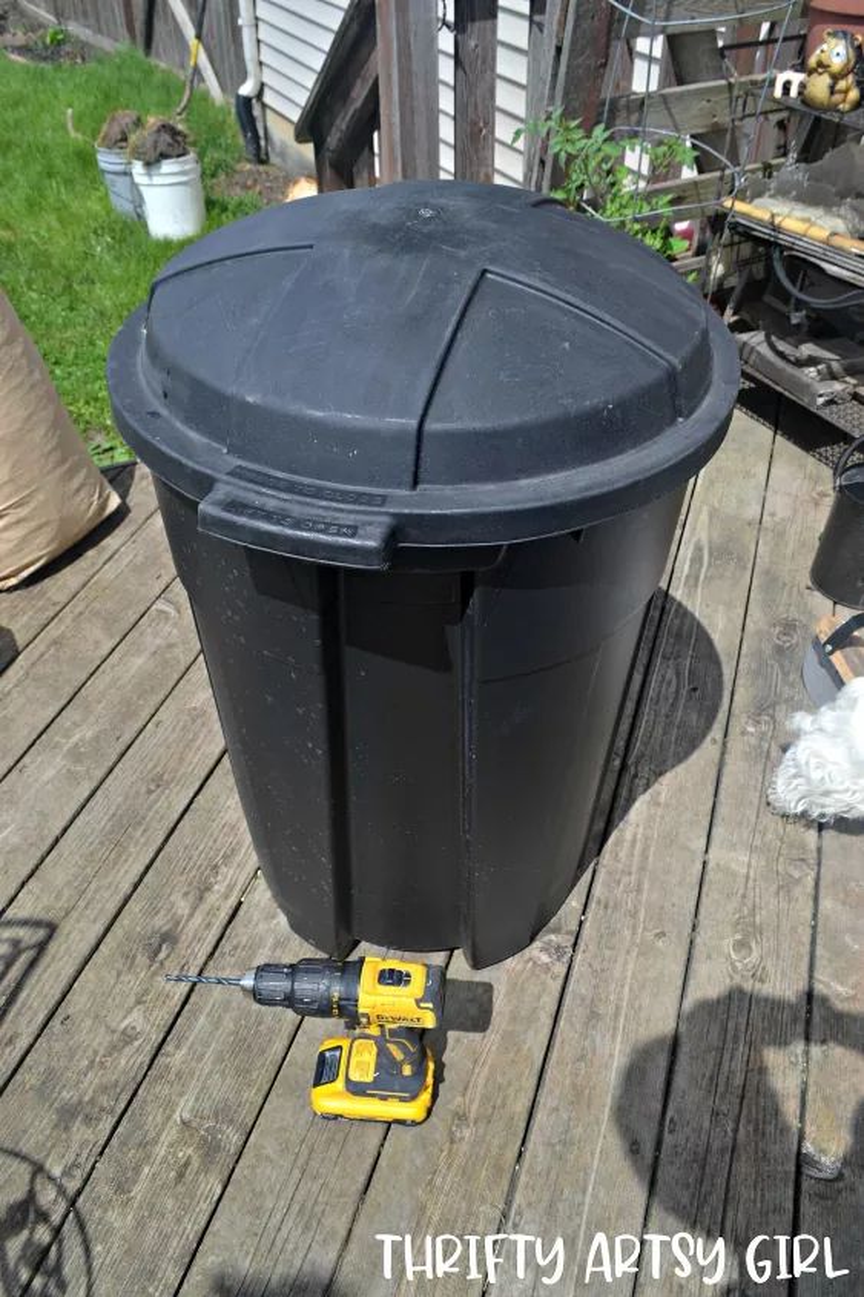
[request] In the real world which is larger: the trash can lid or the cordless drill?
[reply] The trash can lid is the larger one.
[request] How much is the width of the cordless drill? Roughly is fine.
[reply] Somewhere near 0.2 meters.
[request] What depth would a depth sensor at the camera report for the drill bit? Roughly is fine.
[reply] It's 1.4 meters away.
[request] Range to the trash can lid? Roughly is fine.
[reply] Close to 1.1 meters.
